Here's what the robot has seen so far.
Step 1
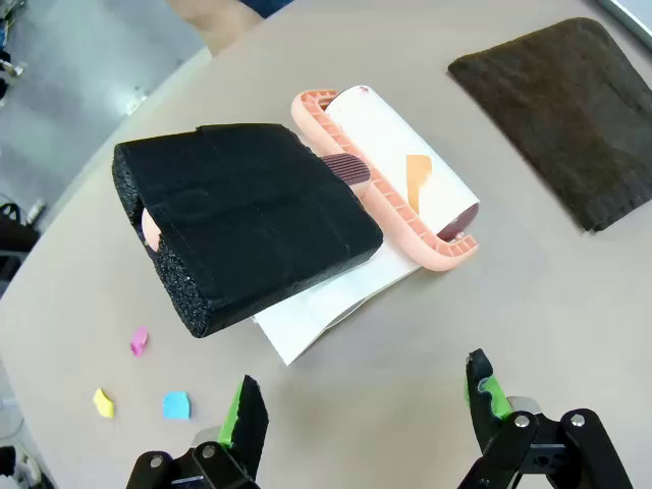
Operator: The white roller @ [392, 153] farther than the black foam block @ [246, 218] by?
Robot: 7.6 cm
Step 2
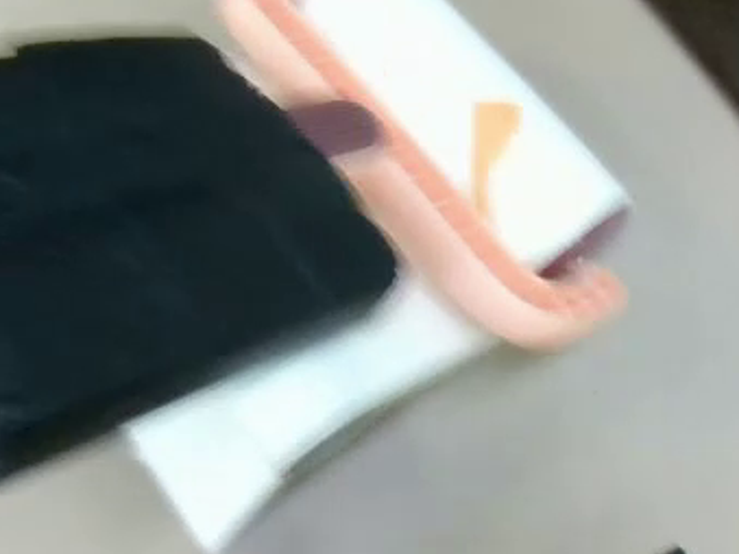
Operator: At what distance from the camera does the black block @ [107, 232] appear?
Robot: 12.3 cm
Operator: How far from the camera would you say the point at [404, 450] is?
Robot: 23.6 cm
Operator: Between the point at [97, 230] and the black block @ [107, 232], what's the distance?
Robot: 0.2 cm
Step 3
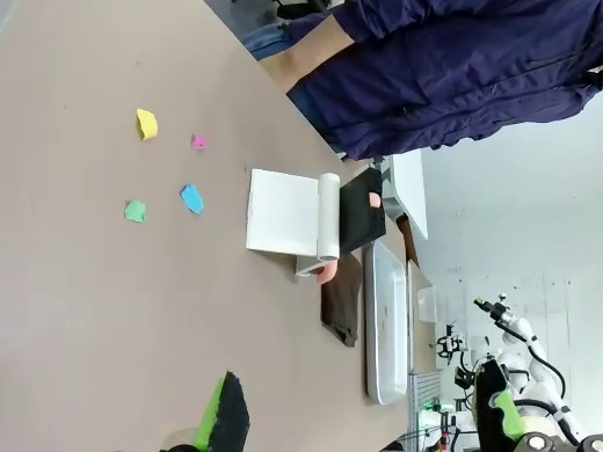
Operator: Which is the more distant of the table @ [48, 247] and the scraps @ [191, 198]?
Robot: the scraps
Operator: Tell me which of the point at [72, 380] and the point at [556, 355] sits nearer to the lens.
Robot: the point at [72, 380]
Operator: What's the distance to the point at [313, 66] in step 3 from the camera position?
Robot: 70.5 cm
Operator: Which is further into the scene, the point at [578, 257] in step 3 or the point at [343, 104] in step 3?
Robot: the point at [578, 257] in step 3
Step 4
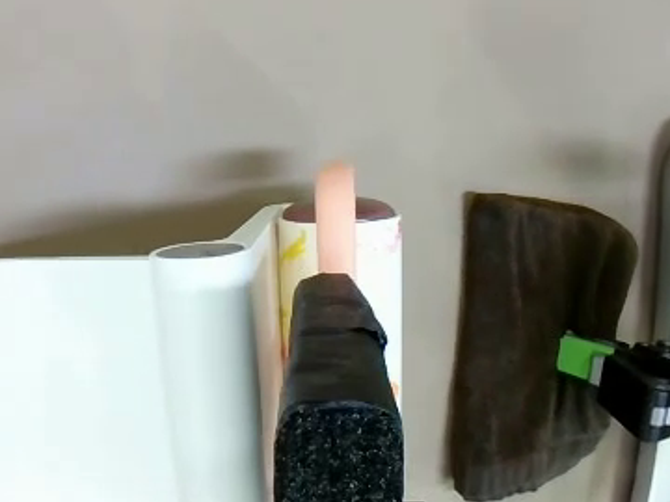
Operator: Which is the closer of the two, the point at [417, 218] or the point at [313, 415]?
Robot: the point at [313, 415]
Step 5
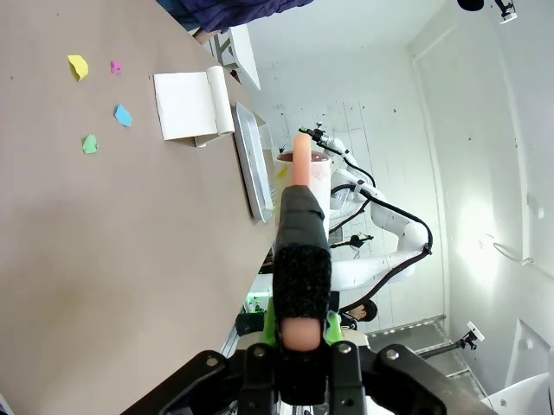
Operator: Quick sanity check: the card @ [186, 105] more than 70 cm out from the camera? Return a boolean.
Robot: false
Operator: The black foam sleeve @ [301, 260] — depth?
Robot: 8.9 cm
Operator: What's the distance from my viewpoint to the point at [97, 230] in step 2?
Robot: 12.3 cm
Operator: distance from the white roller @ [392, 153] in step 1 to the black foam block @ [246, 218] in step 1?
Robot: 10.8 cm
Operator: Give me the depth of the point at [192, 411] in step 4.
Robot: 16.5 cm
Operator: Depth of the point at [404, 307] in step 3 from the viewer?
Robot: 110.1 cm
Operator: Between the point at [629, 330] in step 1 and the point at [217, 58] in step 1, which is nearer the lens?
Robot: the point at [629, 330] in step 1
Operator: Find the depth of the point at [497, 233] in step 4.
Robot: 33.8 cm
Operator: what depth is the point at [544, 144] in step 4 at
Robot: 36.5 cm
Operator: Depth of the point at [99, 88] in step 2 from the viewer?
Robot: 14.3 cm
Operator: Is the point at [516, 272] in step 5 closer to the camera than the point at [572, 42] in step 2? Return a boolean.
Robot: false
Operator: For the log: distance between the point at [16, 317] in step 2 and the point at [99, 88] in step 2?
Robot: 5.6 cm
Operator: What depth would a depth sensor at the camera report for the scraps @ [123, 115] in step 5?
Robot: 31.9 cm
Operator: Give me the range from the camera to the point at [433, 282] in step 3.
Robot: 402.2 cm
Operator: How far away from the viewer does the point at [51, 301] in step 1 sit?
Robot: 29.3 cm
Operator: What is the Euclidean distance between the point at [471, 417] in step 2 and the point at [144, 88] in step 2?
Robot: 14.0 cm
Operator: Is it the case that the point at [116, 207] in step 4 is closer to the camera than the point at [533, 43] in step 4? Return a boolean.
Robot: true
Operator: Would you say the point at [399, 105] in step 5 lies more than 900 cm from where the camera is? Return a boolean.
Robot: false
